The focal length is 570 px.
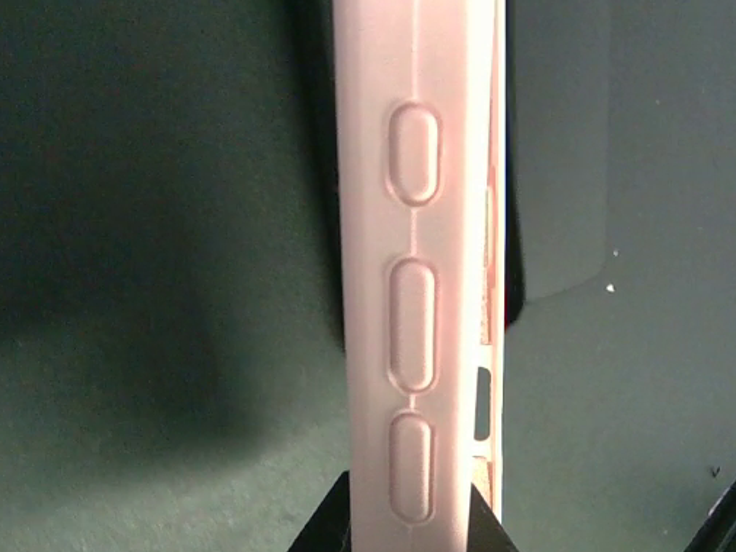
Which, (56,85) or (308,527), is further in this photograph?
(56,85)

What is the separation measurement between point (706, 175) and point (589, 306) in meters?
0.157

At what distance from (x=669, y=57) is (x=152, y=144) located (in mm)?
282

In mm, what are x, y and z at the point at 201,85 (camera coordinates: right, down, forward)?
(-39, -44, 137)

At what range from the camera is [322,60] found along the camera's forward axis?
158 mm

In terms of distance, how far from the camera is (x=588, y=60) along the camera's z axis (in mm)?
237

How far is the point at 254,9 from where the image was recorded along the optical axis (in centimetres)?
14.4

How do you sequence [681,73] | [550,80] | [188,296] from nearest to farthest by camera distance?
[188,296] < [550,80] < [681,73]

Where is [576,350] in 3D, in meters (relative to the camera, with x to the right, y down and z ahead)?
(0.098, 0.035, 0.262)

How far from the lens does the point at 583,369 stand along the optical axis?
0.268 metres

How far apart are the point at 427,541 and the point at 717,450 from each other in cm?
45.9

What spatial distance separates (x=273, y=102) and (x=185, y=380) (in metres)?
0.073

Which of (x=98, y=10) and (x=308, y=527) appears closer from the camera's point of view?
(x=308, y=527)

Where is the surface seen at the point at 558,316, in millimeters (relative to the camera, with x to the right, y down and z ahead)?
(84, 18, 249)

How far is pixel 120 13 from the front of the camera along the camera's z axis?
12.5 centimetres

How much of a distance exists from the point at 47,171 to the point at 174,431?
0.065 metres

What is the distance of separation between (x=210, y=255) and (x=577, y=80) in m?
0.172

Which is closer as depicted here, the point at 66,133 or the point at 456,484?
the point at 456,484

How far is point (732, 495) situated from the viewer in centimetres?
46.4

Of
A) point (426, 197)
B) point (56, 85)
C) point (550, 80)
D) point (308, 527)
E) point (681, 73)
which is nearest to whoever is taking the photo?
point (426, 197)

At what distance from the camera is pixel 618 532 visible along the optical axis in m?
0.314

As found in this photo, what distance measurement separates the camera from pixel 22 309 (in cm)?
11.7

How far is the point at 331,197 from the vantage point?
0.535ft
